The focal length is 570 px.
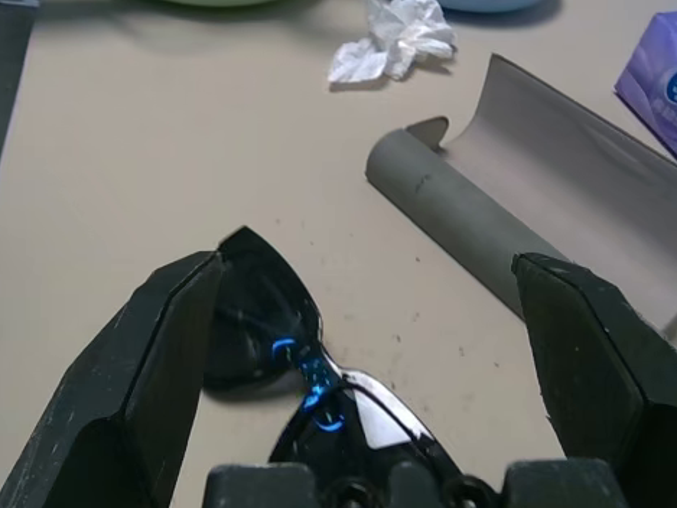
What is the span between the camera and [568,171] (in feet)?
0.97

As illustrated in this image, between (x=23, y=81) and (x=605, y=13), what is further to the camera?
(x=605, y=13)

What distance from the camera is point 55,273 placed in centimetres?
22.2

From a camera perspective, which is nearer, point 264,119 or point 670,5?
point 264,119

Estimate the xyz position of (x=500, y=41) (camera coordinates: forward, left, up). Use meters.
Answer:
(0.424, -0.121, 0.160)

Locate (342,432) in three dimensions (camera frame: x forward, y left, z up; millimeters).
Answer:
(185, -1, -56)

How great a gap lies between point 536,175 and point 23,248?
0.25 m

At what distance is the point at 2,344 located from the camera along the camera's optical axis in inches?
7.81

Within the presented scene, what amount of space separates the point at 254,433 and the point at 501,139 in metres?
0.21

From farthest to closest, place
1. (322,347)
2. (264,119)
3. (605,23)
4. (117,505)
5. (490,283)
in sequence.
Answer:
(605,23) → (264,119) → (490,283) → (322,347) → (117,505)

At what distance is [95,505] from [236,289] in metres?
0.14

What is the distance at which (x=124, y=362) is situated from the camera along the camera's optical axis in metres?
0.08

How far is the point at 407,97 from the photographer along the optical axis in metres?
0.35

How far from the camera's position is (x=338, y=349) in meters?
0.22

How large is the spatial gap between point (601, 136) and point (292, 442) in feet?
0.67

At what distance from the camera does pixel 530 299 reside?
117 millimetres

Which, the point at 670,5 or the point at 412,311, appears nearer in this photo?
the point at 412,311

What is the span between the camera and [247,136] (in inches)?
11.79

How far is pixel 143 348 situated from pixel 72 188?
196 mm

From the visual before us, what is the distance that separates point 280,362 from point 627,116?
305 mm

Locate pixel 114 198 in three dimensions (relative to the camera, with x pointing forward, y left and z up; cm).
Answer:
(25.4, 10.2, 2.5)

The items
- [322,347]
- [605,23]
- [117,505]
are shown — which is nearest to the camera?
[117,505]

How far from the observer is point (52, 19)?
0.34 m
